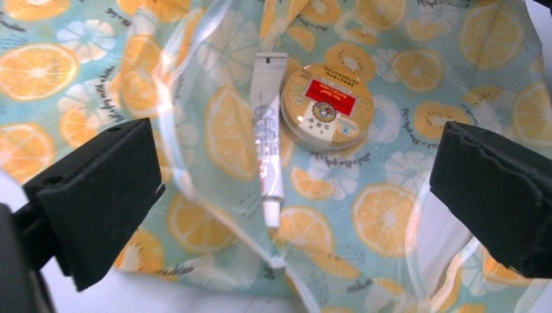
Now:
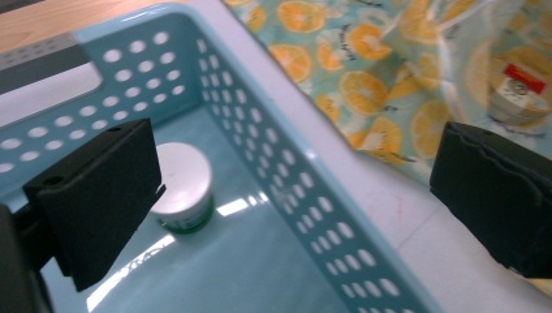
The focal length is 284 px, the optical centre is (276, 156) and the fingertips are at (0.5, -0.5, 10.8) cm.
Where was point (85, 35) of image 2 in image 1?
out of view
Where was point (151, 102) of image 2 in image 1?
out of view
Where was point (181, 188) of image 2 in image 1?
out of view
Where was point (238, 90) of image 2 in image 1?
out of view
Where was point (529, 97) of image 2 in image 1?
[337, 122]
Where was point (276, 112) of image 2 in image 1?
out of view
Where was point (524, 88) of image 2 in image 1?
[331, 110]
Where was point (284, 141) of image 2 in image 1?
out of view
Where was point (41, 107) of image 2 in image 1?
out of view
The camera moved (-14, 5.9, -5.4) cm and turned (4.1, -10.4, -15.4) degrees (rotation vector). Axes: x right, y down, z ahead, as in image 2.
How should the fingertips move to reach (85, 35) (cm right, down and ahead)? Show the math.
Same point in image 1: out of view, so can't triangulate
Depth ≈ 15.1 cm
Right of the camera ≈ -10.3 cm
Down from the camera ≈ -6.5 cm
From the fingertips = (right, down, depth) - fingertips = (-10.3, -6.5, 15.1) - (0.5, -0.5, 10.8) = (-10.8, -6.0, 4.3) cm
Would the fingertips close on that exact spot? no
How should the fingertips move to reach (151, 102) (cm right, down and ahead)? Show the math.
Same point in image 1: out of view, so can't triangulate
Depth ≈ 20.8 cm
Right of the camera = (x - centre x) * depth / focal length = (151 - 276) * 20.8 / 284 = -9.2 cm
Down from the camera = (y - centre y) * depth / focal length = (102 - 156) * 20.8 / 284 = -4.0 cm
From the fingertips = (right, down, depth) - fingertips = (-9.2, -4.0, 20.8) - (0.5, -0.5, 10.8) = (-9.7, -3.5, 10.0) cm
Would the fingertips close on that exact spot? no
